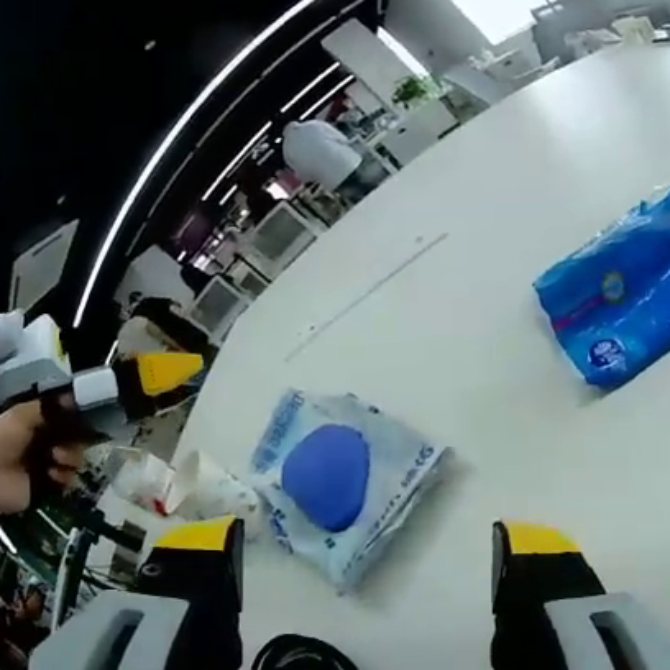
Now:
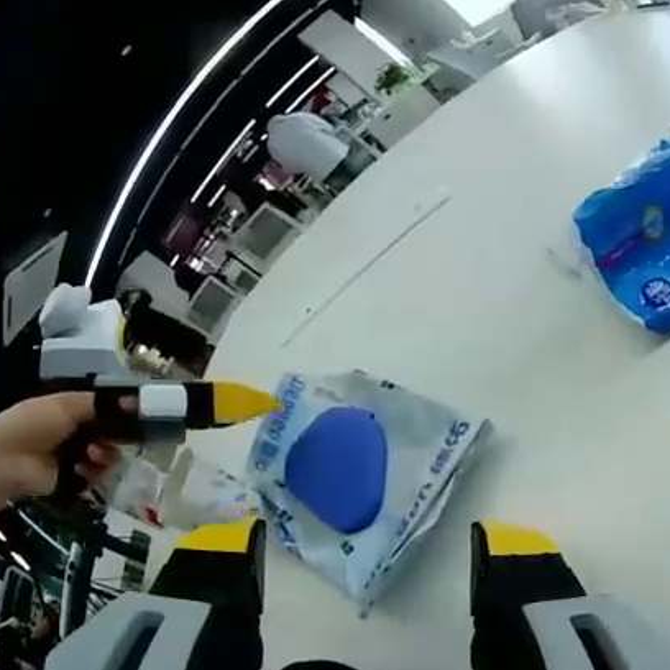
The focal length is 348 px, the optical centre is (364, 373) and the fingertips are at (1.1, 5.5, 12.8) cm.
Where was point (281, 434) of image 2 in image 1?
[280, 442]
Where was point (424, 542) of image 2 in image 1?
[390, 542]
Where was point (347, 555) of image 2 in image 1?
[329, 550]
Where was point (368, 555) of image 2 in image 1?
[346, 550]
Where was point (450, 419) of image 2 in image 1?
[420, 443]
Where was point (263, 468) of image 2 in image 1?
[262, 472]
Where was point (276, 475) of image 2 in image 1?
[274, 478]
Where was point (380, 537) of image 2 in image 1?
[356, 536]
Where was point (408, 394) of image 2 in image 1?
[389, 420]
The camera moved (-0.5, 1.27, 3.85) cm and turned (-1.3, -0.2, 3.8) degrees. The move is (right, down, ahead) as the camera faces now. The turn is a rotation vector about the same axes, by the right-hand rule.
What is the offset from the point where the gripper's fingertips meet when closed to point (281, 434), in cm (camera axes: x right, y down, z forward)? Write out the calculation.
Same point in image 1: (280, 442)
Lens distortion: small
With the camera's turn undone = (280, 442) rotated by (1.3, 0.2, -3.8) degrees = (286, 439)
Shift in x = 286 - 281 = 5 px, too small to triangulate
Depth by eye ≈ 28.9 cm
Right of the camera ≈ -7.1 cm
Down from the camera ≈ 5.2 cm
Offset = (right, down, depth) - fingertips = (-7.1, 5.2, 28.9) - (1.1, 5.5, 12.8) = (-8.2, -0.3, 16.1) cm
Between the fingers? no
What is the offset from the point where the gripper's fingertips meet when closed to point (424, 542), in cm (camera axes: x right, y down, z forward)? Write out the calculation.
Same point in image 1: (390, 542)
Lens distortion: too large to triangulate
Depth by eye ≈ 15.0 cm
Right of the camera ≈ 2.9 cm
Down from the camera ≈ 8.0 cm
Offset = (right, down, depth) - fingertips = (2.9, 8.0, 15.0) - (1.1, 5.5, 12.8) = (1.8, 2.5, 2.2) cm
Between the fingers? no
